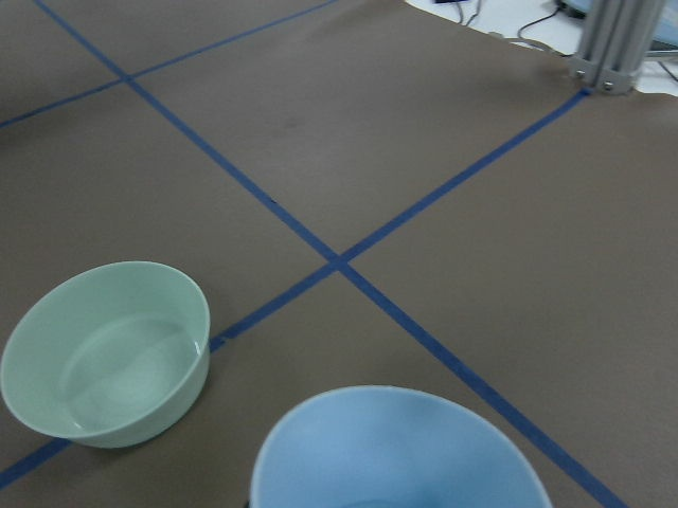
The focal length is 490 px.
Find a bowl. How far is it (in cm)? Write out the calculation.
Pixel: (104, 365)
Opposite edges: (104, 266), (104, 447)
Apparent span = 447 - 266 = 181 px
Physical span ~ 11.8 cm
Distance = focal length * physical span / apparent span = 490 * 11.8 / 181 = 31.9 cm
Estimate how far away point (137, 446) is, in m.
0.290
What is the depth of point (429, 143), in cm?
48.1
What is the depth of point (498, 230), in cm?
39.9
